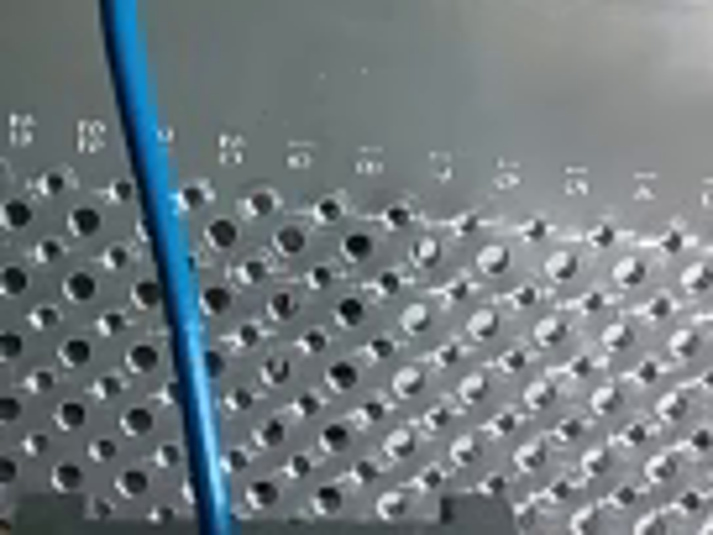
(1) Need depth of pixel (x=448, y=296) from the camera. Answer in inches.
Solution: 18.3 inches
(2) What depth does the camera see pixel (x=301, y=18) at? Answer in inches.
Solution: 17.4 inches
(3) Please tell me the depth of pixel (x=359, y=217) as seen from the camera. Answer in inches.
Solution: 18.0 inches
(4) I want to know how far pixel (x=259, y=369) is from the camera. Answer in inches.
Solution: 18.4 inches
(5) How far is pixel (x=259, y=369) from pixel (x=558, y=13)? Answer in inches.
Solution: 5.2 inches
